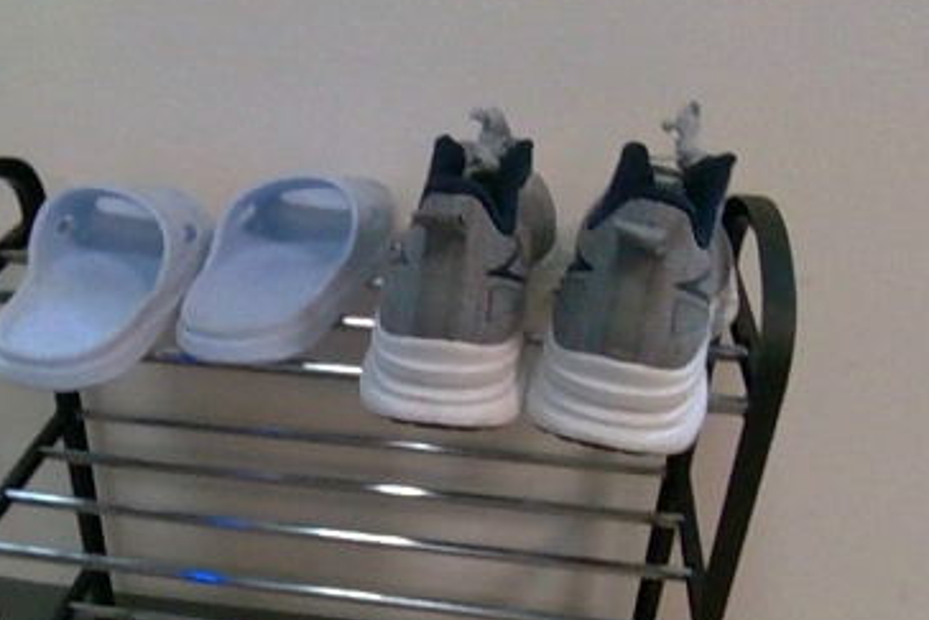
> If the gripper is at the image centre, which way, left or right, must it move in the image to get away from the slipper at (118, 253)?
right
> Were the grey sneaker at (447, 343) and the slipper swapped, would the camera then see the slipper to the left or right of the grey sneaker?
right
